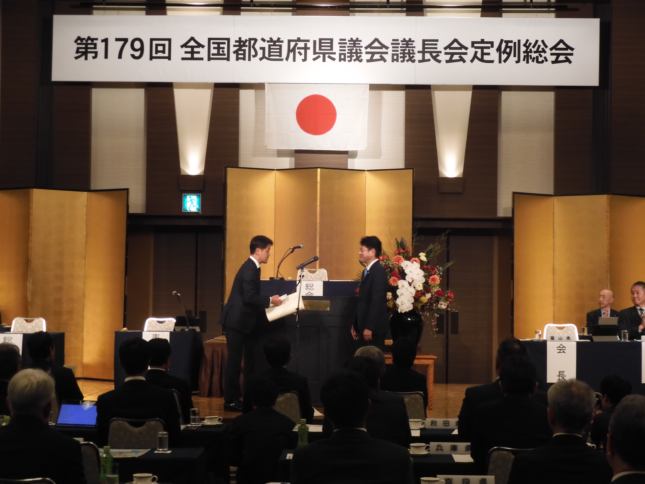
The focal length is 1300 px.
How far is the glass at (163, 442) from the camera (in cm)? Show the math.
Edges: (162, 431), (162, 452)
True span ≈ 12.6 cm
Apparent span = 452 − 431 = 21 px
Depth = focal length × true span ÷ apparent span = 1300 × 12.6 ÷ 21 = 780.0 cm
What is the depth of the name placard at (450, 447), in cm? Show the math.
Edges: (429, 448), (470, 448)
True span ≈ 23.0 cm
Apparent span = 470 − 429 = 41 px
Depth = focal length × true span ÷ apparent span = 1300 × 23.0 ÷ 41 = 729.3 cm
